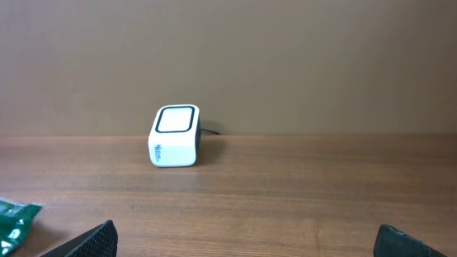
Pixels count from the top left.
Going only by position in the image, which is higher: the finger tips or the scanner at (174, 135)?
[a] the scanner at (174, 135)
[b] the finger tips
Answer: a
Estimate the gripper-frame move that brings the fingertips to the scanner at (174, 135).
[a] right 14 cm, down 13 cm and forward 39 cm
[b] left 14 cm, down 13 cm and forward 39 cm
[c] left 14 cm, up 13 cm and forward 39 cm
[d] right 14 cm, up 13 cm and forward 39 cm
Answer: b
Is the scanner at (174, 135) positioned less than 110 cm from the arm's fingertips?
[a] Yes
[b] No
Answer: a
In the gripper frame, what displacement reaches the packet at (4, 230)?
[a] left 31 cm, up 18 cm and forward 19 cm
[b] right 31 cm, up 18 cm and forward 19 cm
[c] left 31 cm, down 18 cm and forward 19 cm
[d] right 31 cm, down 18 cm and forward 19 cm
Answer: c
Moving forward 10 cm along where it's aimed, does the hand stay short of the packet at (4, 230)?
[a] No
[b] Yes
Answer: b
